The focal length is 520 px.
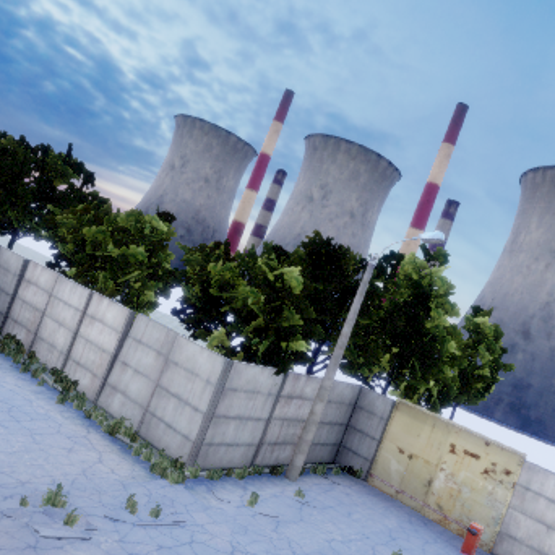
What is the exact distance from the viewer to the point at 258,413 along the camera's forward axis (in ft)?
60.2

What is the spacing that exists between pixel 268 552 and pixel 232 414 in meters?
5.21

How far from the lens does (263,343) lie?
1891 centimetres

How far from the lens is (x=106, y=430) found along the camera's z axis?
17.8 metres

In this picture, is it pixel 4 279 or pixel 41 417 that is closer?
pixel 41 417

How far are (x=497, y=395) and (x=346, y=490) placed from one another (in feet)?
209

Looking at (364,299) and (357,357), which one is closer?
(364,299)

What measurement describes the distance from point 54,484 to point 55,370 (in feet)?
31.7

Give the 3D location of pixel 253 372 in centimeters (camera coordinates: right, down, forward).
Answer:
(-66, 327, 1764)

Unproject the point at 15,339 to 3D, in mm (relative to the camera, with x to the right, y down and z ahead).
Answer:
(-11295, 2904, 24802)

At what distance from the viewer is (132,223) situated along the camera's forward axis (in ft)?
78.9

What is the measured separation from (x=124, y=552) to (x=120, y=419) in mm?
6788

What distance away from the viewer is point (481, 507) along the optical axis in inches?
724

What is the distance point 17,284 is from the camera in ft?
85.1

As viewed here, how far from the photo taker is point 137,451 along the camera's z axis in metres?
16.6

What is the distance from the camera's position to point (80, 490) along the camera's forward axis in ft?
43.6

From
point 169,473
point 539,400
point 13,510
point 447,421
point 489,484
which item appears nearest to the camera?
point 13,510

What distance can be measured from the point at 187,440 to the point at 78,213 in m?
16.1

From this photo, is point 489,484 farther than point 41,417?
Yes

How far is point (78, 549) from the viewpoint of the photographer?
10.8 m

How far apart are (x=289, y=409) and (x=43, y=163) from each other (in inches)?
977

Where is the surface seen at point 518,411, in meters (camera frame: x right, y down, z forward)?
(36.30, 20.19, 72.21)

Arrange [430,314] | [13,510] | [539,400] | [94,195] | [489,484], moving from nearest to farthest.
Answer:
1. [13,510]
2. [489,484]
3. [430,314]
4. [94,195]
5. [539,400]
